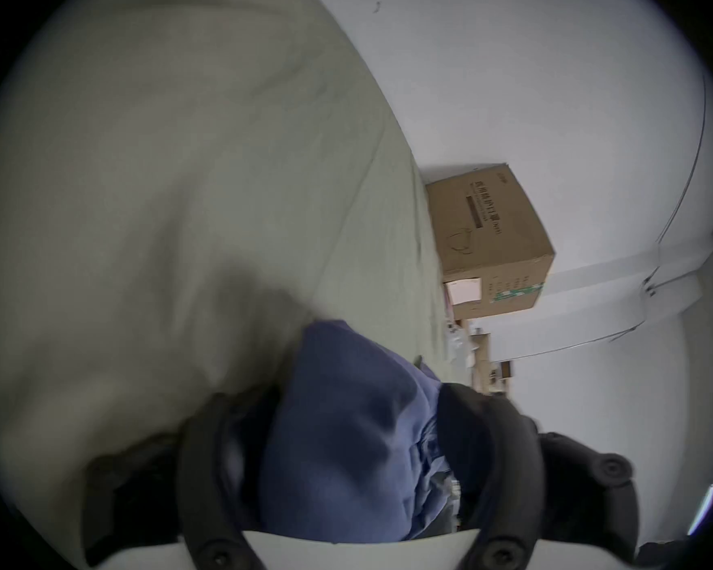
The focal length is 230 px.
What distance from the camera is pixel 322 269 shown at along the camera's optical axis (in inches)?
5.37

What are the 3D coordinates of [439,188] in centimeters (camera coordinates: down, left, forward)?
(-51.5, -43.9, 110.8)

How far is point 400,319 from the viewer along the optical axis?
26.3 centimetres

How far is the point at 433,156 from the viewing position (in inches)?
39.98

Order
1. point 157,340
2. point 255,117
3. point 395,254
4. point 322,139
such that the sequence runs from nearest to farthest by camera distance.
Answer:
point 157,340 < point 255,117 < point 322,139 < point 395,254

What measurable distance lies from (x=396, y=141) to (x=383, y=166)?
332mm

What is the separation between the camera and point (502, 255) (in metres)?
0.787

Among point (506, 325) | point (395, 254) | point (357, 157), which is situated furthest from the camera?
point (506, 325)

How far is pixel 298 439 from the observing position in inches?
3.01

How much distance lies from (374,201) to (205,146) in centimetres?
20.2

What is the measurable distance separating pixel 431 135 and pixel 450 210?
38.2 centimetres

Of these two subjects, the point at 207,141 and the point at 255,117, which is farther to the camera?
the point at 255,117

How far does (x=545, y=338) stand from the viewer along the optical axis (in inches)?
96.44

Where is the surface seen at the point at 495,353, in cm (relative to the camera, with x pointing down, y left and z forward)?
(97.6, -198.7, 280.7)

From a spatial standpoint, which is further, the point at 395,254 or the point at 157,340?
the point at 395,254

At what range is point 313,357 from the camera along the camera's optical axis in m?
0.099

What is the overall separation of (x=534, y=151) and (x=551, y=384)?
317.6cm

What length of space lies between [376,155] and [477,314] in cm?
112.4

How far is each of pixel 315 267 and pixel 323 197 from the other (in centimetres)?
5.4

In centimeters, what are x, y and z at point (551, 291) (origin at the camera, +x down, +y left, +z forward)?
(5.4, -212.7, 192.4)

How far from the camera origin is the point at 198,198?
68 millimetres

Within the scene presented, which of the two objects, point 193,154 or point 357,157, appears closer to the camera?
point 193,154

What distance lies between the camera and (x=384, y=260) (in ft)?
0.815
